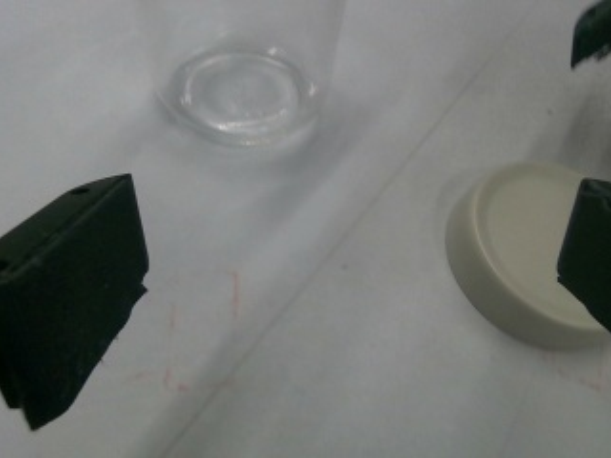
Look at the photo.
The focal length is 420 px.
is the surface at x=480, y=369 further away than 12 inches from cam no
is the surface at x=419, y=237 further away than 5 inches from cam yes
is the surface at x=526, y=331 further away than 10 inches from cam no
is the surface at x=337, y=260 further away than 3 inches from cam yes
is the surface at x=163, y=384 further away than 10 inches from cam no
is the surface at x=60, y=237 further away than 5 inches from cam no
